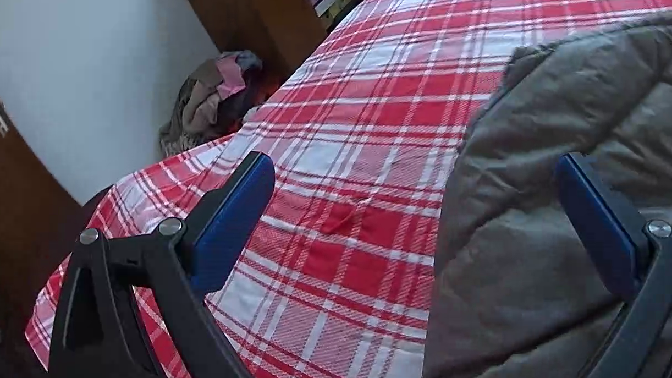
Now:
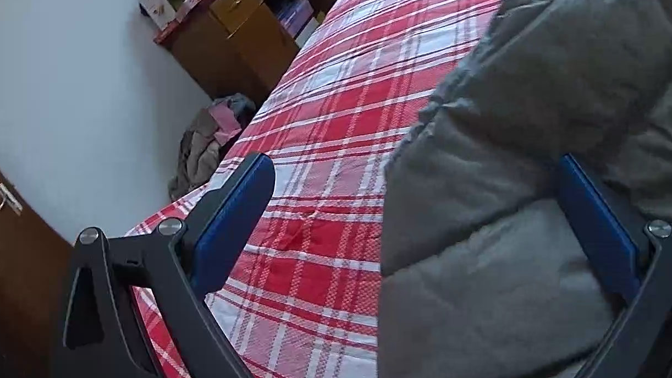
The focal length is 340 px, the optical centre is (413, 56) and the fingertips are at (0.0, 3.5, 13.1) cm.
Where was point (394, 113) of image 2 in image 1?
[458, 109]
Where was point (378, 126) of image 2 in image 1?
[441, 119]
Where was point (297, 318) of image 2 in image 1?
[342, 308]
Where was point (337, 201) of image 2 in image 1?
[393, 190]
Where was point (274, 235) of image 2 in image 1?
[316, 216]
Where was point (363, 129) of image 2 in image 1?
[424, 119]
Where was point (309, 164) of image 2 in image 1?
[359, 146]
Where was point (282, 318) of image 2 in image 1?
[323, 306]
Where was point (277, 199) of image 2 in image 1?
[320, 177]
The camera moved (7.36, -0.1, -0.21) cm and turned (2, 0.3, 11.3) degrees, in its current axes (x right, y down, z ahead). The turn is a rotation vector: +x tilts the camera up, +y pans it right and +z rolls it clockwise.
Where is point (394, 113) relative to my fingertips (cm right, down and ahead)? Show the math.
In image 1: (458, 109)
Lens distortion: small
With the camera's turn undone = (458, 109) rotated by (-2, -0.3, -11.3) degrees = (467, 111)
Disparity in x = 467 - 394 = 73 px
Pixels from centre = 467 - 413 = 54 px
Depth = (focal length · move right - pixels from centre · move ahead) / disparity = (340 · 7.36 - 54 · (-0.21)) / 73 = (2502.4 - (-11.34)) / 73 = 2513.74 / 73 = 34.4 cm
Right of the camera = (x - centre x) · depth / focal length = (394 - 413) · 34.4 / 340 = -1.9 cm
Down from the camera = (y - centre y) · depth / focal length = (113 - 56) · 34.4 / 340 = 5.8 cm
Offset = (right, down, depth) - fingertips = (-1.9, 5.8, 34.4) - (0.0, 3.5, 13.1) = (-1.9, 2.3, 21.3) cm
Between the fingers? no
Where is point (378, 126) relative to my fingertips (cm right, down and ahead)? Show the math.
In image 1: (441, 119)
Lens distortion: small
With the camera's turn undone = (441, 119) rotated by (-2, -0.3, -11.3) degrees = (452, 125)
Disparity in x = 452 - 378 = 74 px
Pixels from centre = 452 - 413 = 39 px
Depth = (focal length · move right - pixels from centre · move ahead) / disparity = (340 · 7.36 - 39 · (-0.21)) / 74 = (2502.4 - (-8.19)) / 74 = 2510.59 / 74 = 33.9 cm
Right of the camera = (x - centre x) · depth / focal length = (378 - 413) · 33.9 / 340 = -3.5 cm
Down from the camera = (y - centre y) · depth / focal length = (126 - 56) · 33.9 / 340 = 7.0 cm
Offset = (right, down, depth) - fingertips = (-3.5, 7.0, 33.9) - (0.0, 3.5, 13.1) = (-3.5, 3.5, 20.8) cm
Between the fingers? no
